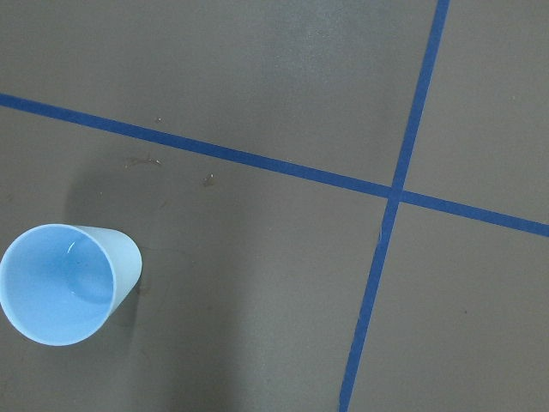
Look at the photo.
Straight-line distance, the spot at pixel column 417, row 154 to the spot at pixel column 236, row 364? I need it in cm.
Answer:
Estimated: 23.3 cm.
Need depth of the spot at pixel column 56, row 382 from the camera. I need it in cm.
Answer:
It's 33.4 cm away.
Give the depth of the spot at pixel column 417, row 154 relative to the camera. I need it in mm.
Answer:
The depth is 330 mm.
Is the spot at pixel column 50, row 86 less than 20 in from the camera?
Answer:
yes
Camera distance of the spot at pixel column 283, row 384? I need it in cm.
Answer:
Somewhere near 33.5 cm.
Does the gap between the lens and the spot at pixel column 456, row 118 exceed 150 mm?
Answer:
yes
